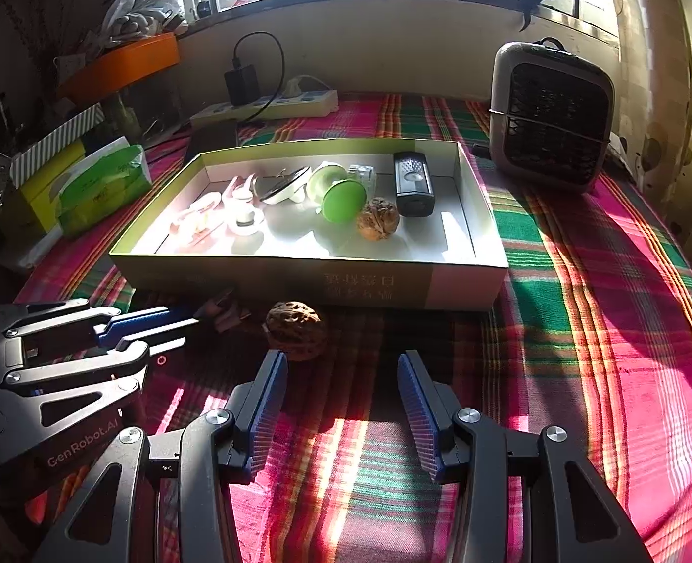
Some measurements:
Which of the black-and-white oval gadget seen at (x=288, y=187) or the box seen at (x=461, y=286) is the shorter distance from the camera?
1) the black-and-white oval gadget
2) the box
2)
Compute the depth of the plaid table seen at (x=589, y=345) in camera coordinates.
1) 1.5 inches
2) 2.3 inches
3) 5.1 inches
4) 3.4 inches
3)
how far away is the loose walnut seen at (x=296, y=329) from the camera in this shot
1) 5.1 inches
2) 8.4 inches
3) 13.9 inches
1)
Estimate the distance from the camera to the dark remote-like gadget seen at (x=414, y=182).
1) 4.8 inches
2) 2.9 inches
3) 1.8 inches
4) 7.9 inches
4)
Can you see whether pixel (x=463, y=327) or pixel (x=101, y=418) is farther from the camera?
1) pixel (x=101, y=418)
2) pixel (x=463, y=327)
2)
